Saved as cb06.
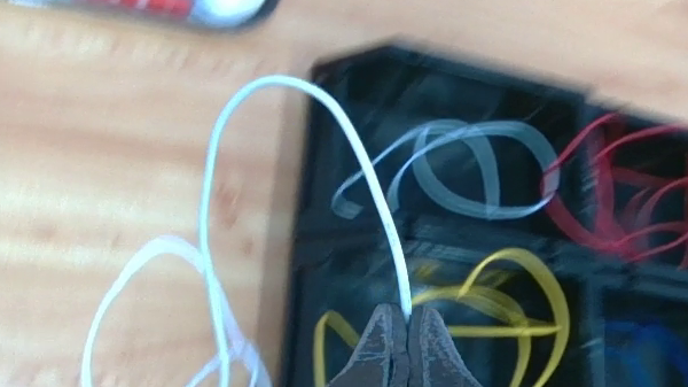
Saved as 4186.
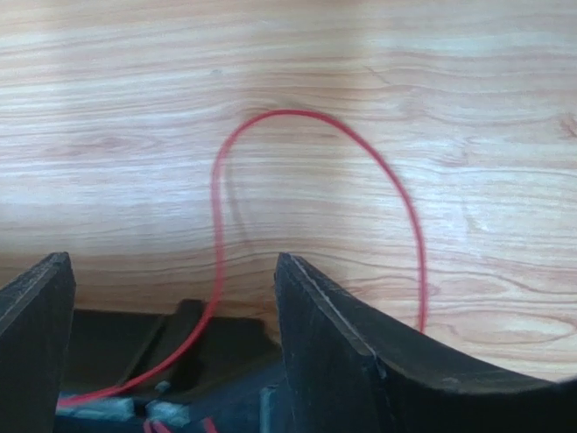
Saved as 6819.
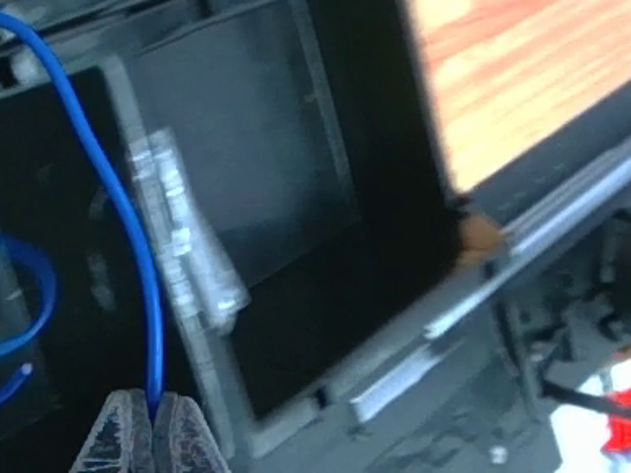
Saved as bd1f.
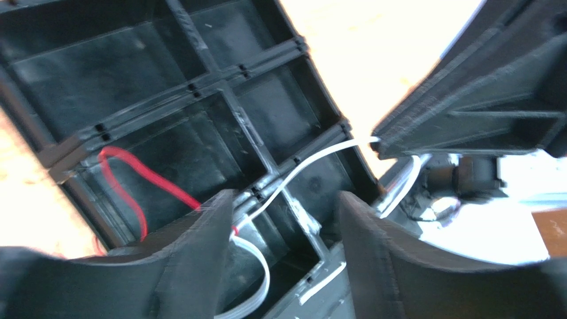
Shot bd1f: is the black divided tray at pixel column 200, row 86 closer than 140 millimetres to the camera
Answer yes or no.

no

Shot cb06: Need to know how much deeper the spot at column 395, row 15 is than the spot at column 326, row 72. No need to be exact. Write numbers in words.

seventy-nine millimetres

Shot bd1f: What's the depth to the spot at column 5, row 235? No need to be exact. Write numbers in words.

two hundred sixty millimetres

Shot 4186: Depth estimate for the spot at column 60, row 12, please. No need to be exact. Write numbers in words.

two hundred nineteen millimetres

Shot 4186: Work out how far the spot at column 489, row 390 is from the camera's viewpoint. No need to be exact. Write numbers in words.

fifty millimetres

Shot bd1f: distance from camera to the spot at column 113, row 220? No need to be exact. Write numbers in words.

two hundred seventy-five millimetres

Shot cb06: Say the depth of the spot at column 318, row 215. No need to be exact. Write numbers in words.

four hundred forty-three millimetres

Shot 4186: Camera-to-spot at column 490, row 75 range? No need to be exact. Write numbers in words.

two hundred seventeen millimetres

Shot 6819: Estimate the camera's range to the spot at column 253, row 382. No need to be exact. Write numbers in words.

three hundred three millimetres

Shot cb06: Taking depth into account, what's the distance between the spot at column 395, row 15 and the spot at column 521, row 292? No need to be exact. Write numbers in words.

two hundred thirty-two millimetres

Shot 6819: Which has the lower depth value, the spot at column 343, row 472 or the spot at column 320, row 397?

the spot at column 320, row 397

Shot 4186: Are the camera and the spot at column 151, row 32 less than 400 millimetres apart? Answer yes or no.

yes

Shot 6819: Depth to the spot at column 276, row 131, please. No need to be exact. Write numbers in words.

three hundred ninety-two millimetres

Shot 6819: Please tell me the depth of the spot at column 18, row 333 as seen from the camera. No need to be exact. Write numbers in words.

three hundred millimetres

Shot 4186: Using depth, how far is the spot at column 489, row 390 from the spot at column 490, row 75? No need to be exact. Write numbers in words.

one hundred eighty-seven millimetres

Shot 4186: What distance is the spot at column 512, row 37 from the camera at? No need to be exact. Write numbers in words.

two hundred twelve millimetres

